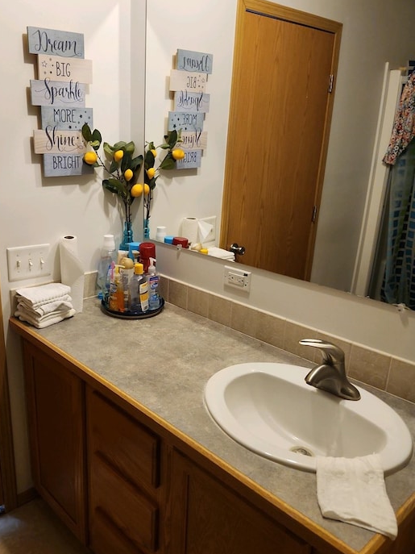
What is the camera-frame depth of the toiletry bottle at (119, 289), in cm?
164.8
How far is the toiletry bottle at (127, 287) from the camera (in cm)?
164.4
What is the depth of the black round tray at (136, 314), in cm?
164.6
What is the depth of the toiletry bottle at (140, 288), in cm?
164.5
